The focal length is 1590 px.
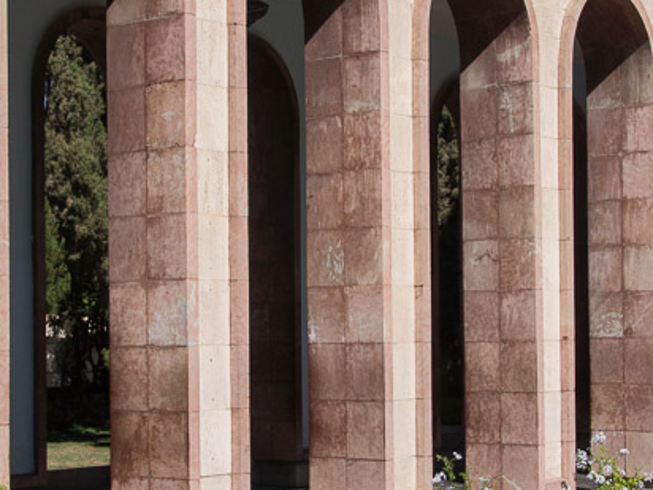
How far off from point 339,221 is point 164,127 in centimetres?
217

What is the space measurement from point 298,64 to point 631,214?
206 inches

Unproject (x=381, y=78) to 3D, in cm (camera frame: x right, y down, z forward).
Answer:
(46, -139, 1330)

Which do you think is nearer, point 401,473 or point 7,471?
point 7,471

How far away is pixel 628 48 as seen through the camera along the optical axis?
54.6 feet

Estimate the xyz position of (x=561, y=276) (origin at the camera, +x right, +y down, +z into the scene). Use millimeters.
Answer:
(2263, 306, 15207)

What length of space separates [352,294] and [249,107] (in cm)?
677

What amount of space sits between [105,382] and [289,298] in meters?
12.3

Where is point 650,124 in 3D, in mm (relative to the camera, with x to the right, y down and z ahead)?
(3411, -1269, 16557)

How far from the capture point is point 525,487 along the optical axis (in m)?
14.7

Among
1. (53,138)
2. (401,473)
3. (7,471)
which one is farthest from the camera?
(53,138)

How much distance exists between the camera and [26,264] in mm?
17243

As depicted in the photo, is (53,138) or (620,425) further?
(53,138)

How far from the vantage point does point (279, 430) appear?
1933 cm

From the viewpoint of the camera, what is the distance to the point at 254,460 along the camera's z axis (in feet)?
64.4

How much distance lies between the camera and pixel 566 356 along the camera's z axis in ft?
49.8

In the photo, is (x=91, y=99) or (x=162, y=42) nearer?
(x=162, y=42)

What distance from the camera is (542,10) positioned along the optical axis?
15155 millimetres

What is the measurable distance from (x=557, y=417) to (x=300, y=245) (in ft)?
17.7

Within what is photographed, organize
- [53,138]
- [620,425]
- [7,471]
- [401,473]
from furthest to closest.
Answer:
[53,138] > [620,425] > [401,473] > [7,471]

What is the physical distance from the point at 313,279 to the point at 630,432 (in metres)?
4.64

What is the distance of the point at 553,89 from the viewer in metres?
15.3

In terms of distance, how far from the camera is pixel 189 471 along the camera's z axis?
38.1 feet
